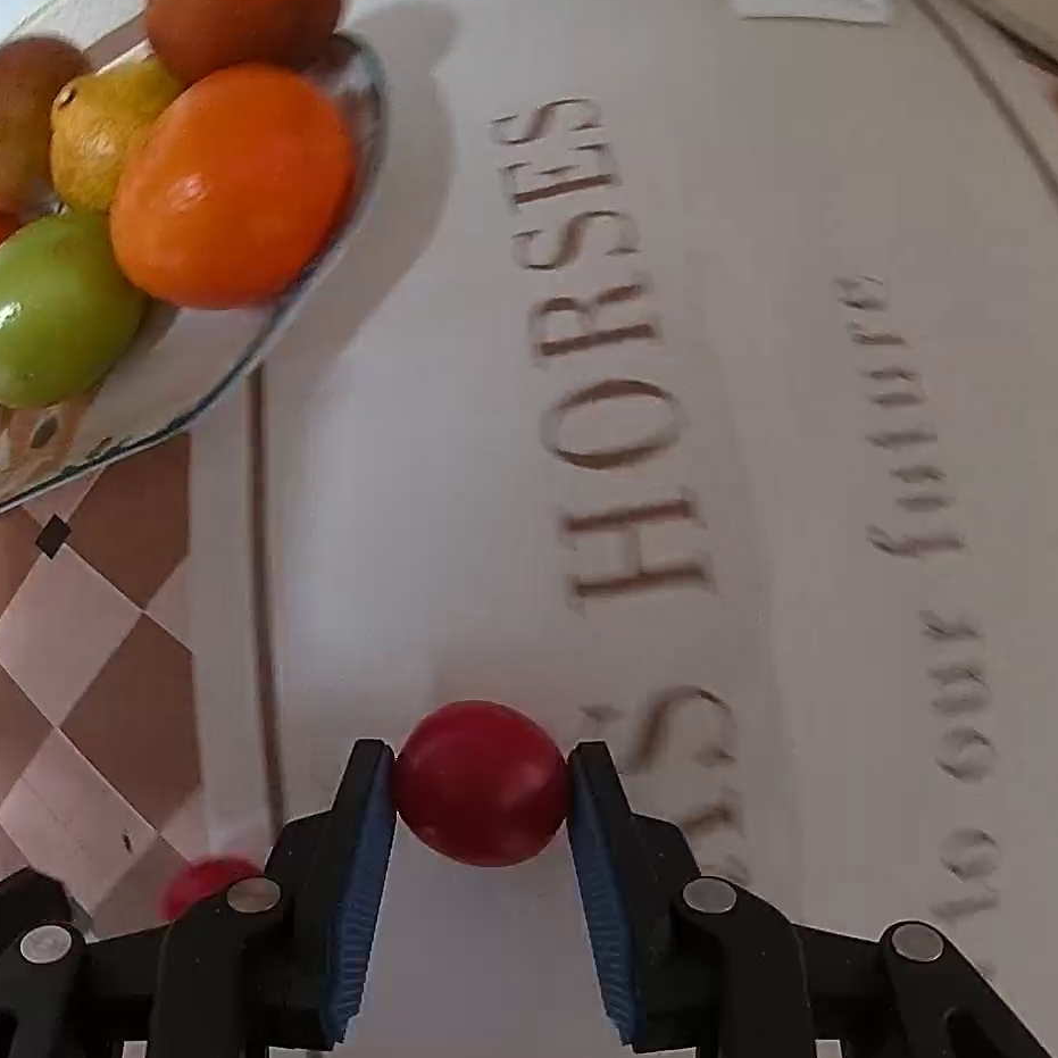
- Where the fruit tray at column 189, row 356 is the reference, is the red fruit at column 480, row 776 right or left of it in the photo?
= right
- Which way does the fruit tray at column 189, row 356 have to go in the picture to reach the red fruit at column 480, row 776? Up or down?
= down
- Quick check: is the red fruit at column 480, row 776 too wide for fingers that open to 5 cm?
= nope
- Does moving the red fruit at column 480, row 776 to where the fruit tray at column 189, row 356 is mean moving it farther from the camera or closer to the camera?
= farther
